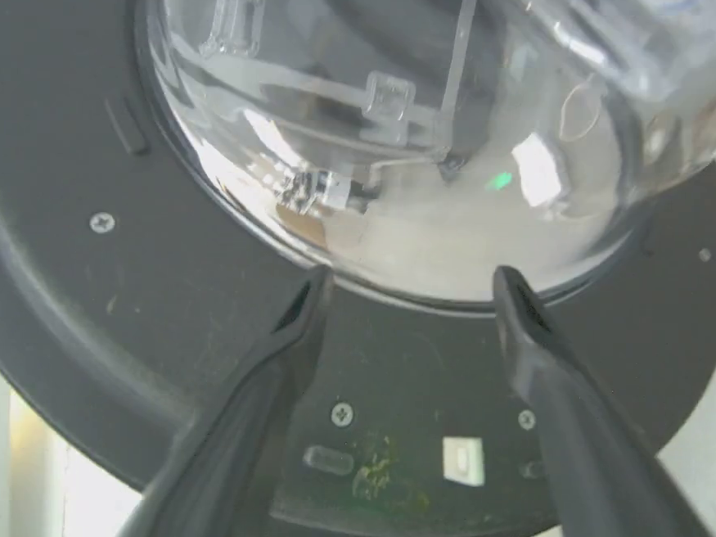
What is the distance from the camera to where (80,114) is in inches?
6.49

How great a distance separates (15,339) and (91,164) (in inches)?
2.62

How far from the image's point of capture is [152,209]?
16.4cm

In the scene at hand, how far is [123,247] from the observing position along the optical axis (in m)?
0.154

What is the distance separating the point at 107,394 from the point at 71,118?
106 millimetres

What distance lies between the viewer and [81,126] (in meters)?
0.163

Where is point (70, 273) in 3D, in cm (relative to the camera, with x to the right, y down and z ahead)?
(-9.6, 0.1, 14.4)

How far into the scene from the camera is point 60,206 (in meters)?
0.151

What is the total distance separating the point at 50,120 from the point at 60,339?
0.084 metres

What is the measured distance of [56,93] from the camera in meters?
0.163

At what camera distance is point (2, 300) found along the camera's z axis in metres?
0.139

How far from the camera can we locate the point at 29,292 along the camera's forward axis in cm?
14.0

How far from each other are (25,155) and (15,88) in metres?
0.030

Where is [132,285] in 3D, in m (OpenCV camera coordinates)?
(-0.079, 0.006, 0.151)

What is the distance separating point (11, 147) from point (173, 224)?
6.0cm

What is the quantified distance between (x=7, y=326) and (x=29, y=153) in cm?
6.2

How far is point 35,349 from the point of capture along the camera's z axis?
137 millimetres

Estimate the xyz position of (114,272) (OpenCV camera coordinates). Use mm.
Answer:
(-85, 1, 150)
